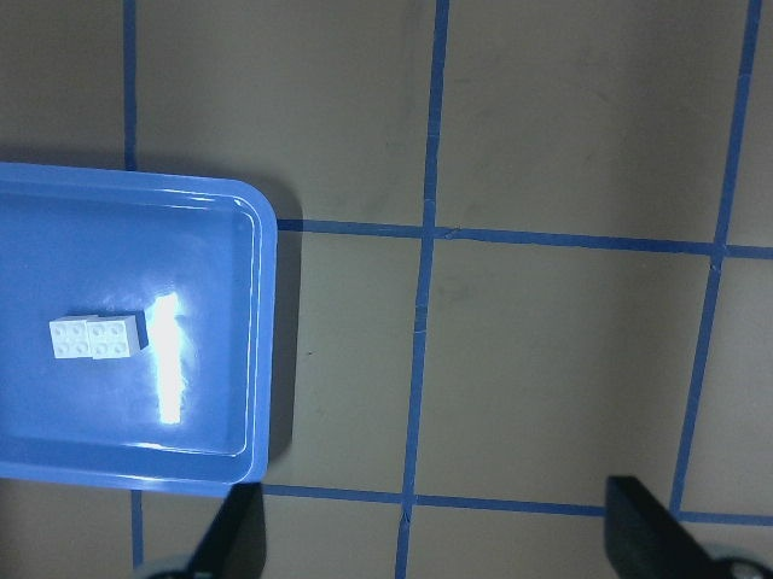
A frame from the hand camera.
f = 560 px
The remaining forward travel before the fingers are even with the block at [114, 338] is 0.30 meters.
